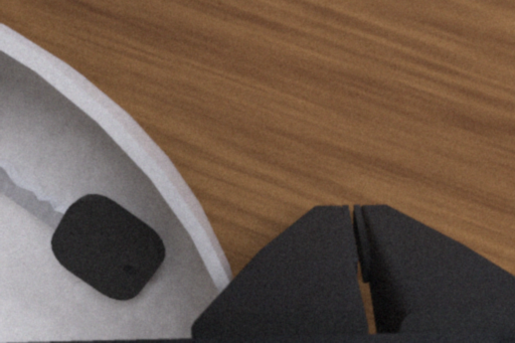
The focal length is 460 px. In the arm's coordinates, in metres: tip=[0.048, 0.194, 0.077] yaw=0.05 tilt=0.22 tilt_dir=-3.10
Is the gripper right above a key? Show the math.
Key: at (92, 237)
Going straight down, the gripper lands at: (353, 202)
Error right in the picture ≈ -0.067 m
Error up in the picture ≈ -0.014 m
Picture right, in the arm's axes = (cos(yaw), sin(yaw)) = (cos(0.05), sin(0.05)) = (0.999, 0.050)
Picture up, in the arm's axes = (-sin(yaw), cos(yaw)) = (-0.050, 0.999)
Move = error right × picture right + error up × picture up = -0.067 × (0.999, 0.050) + (-0.014) × (-0.050, 0.999) = (-0.066, -0.017) m
Target = tip + move = (0.048, 0.194) + (-0.066, -0.017) = (-0.018, 0.177) m
Length of the move = √((-0.066)² + (-0.017)²) = 0.068 m
Lined up (within 0.02 m)? 0.068 ≥ 0.02, so no
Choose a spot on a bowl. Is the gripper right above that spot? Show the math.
Bowl: at (76, 171)
Going straight down, the gripper lands at: (353, 202)
Error right in the picture ≈ -0.070 m
Error up in the picture ≈ 0.003 m
Picture right, in the arm's axes = (cos(yaw), sin(yaw)) = (cos(0.05), sin(0.05)) = (0.999, 0.050)
Picture up, in the arm's axes = (-sin(yaw), cos(yaw)) = (-0.050, 0.999)
Move = error right × picture right + error up × picture up = -0.070 × (0.999, 0.050) + 0.003 × (-0.050, 0.999) = (-0.070, -0.001) m
Target = tip + move = (0.048, 0.194) + (-0.070, -0.001) = (-0.022, 0.193) m
Length of the move = √((-0.070)² + (-0.001)²) = 0.070 m
Lined up (within 0.02 m)? 0.070 ≥ 0.02, so no
